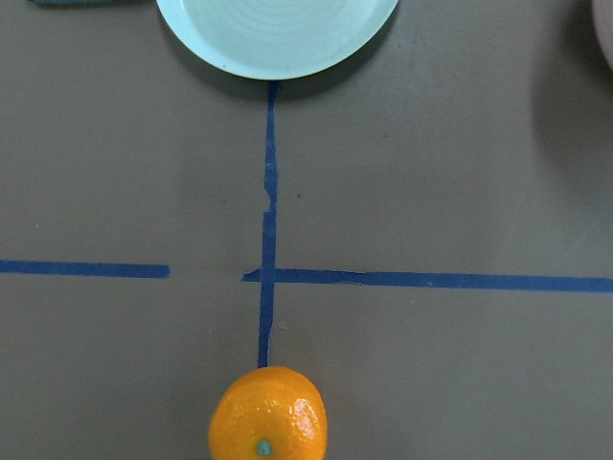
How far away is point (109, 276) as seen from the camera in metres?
0.323

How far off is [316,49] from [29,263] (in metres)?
0.263

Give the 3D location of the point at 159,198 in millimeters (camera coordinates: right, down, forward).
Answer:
(-108, -22, 324)

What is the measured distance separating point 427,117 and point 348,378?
190 millimetres

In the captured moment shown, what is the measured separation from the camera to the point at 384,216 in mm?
310

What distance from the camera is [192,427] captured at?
310 millimetres

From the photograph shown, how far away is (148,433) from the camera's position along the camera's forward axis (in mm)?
313

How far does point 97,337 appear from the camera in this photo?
0.321 metres

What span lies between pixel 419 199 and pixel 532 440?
0.176 meters

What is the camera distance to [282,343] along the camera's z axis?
12.18 inches

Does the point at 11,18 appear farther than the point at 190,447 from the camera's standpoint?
Yes

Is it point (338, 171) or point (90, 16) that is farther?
point (90, 16)

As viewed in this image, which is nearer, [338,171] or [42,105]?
[338,171]

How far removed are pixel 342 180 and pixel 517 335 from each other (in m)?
0.158

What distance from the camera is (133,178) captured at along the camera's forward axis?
0.327 m

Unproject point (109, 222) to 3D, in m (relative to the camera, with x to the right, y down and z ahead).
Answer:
(-0.146, -0.004, 0.326)

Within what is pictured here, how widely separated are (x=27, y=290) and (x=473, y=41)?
0.371 meters

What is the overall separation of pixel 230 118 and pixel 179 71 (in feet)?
0.175

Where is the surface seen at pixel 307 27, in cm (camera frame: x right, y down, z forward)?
(0.0, -14.5, 32.0)

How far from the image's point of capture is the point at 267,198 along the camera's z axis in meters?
0.317

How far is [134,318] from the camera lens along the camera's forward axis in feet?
1.048
